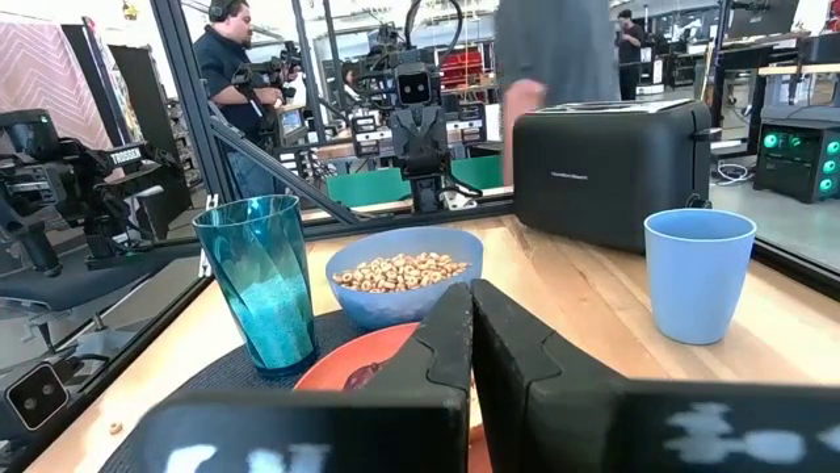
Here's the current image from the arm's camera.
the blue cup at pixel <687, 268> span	118 millimeters
